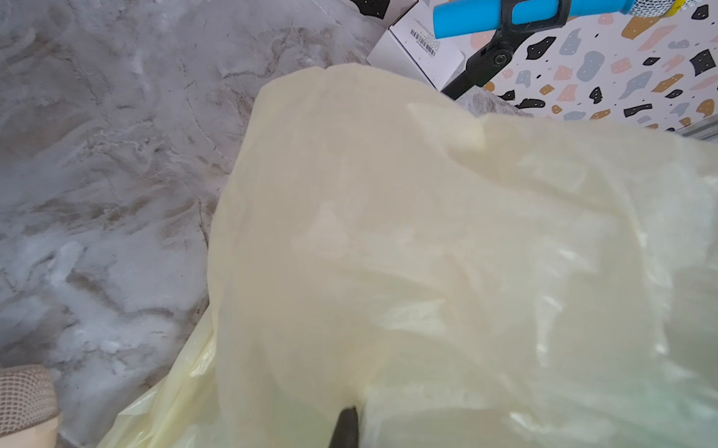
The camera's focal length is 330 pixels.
Find the depth of point (140, 266). Tell me briefly. -> Its depth is about 250mm.
If I'm looking through this camera, how far away is point (80, 20)? Tell me briefly. -> Somewhere near 276mm.
Report the depth difference of point (569, 114) with respect to point (139, 137). Tell me briefly. -> Looks like 362mm.
Distance of point (579, 65) relative to point (139, 137)? Tell me briefly. -> It's about 622mm.
Depth to point (206, 189), please. Tell me briefly. -> Approximately 290mm.
the depth at point (579, 65)? Tell me briefly. -> Close to 539mm.
Find the distance between point (223, 151) and the camera. Tell me briefly. -> Around 306mm.
